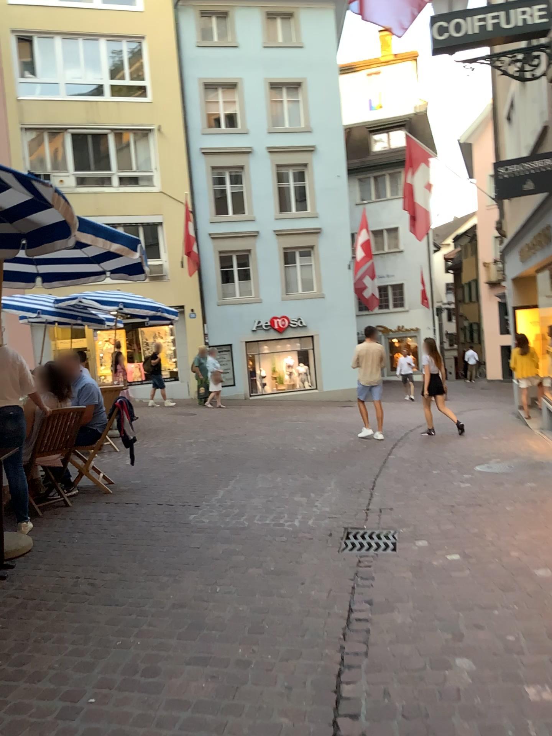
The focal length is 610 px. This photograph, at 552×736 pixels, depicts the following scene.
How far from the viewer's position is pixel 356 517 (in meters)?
4.66

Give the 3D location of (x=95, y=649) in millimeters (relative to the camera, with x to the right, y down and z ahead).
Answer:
(-802, 1293, 2736)

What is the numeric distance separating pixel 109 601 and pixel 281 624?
37.6 inches

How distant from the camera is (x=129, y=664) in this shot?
2611 millimetres

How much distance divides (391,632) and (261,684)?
0.68 metres

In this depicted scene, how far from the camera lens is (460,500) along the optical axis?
15.8 ft

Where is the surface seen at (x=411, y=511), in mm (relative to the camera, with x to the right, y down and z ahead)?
(1043, 1161, 4691)

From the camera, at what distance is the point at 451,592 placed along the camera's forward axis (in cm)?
317

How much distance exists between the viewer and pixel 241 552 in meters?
3.96

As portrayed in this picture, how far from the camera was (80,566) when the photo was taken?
12.3ft

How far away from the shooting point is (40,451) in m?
4.90

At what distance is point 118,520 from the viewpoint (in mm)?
4734

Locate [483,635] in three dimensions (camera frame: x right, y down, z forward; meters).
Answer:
(0.91, 1.21, 2.69)

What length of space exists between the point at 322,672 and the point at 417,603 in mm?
765

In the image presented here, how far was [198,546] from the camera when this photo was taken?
4.08 metres
